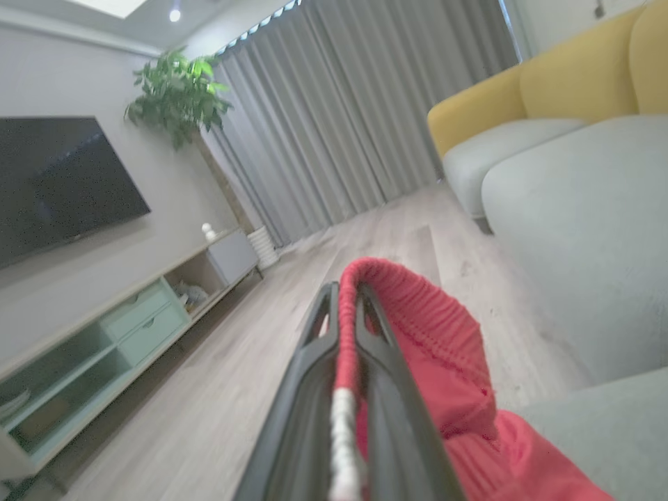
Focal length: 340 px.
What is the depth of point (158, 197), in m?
2.63
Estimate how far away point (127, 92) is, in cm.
269.4
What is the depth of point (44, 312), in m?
1.67
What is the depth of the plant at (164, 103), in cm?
279.4
